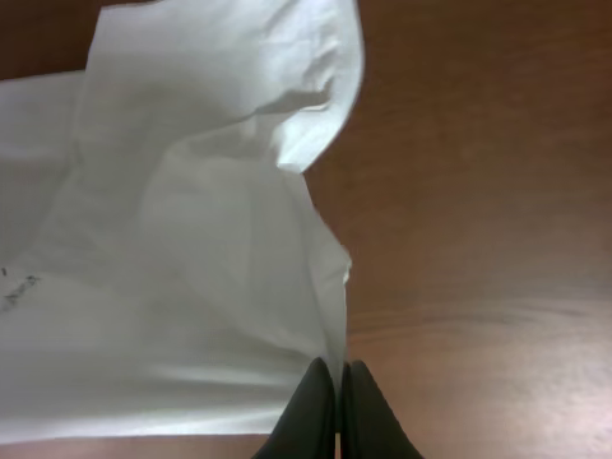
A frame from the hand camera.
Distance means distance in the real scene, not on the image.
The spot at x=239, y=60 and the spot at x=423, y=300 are 233 millimeters apart.
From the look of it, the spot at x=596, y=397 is 309 millimeters from the camera.
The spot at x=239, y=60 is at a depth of 314 millimeters.
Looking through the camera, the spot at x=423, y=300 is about 323 millimeters away.
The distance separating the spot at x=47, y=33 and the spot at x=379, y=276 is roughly 332 millimeters.
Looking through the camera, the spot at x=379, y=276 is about 327 millimeters away.
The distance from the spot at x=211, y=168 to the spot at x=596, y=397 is 351 millimeters.
